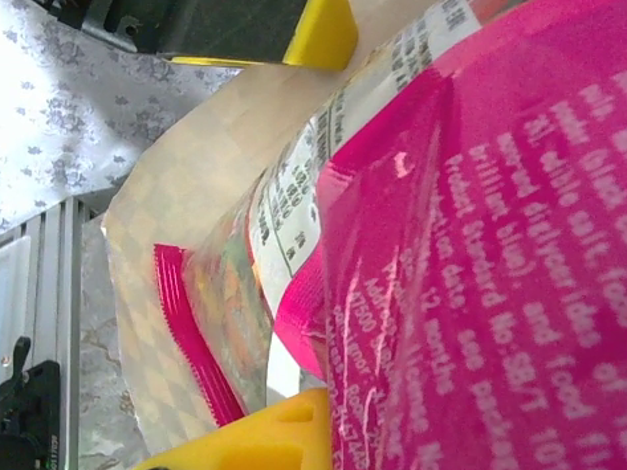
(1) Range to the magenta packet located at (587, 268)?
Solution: Roughly 4.5 centimeters.
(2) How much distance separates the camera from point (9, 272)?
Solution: Roughly 63.4 centimeters.
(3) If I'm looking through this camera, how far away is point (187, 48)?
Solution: Roughly 14.8 centimeters.
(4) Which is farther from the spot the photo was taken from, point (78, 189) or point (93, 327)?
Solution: Point (78, 189).
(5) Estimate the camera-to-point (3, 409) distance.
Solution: Roughly 51.8 centimeters.
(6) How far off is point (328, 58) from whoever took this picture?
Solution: Roughly 17.2 centimeters.
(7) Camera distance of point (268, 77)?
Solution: Roughly 17.7 centimeters.
